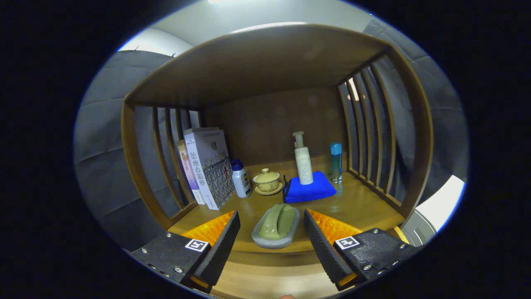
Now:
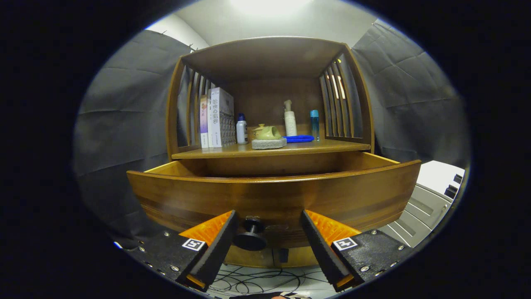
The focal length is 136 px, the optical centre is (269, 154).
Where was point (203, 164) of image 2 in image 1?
hidden
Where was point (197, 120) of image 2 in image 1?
[182, 175]
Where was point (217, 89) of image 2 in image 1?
[192, 137]
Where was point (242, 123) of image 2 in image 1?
[239, 173]
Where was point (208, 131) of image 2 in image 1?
[199, 188]
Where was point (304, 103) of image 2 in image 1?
[320, 127]
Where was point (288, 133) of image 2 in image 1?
[302, 179]
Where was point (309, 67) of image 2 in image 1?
[324, 75]
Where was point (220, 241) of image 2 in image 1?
on the gripper
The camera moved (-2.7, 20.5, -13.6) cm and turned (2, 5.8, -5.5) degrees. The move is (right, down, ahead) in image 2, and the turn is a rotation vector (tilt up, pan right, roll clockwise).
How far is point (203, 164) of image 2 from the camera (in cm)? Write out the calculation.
Same point in image 1: hidden, so can't triangulate
Estimated depth ≈ 43.9 cm
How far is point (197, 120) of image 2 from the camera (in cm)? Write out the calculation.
Same point in image 1: (182, 175)
Lens distortion: too large to triangulate
Estimated depth ≈ 44.2 cm
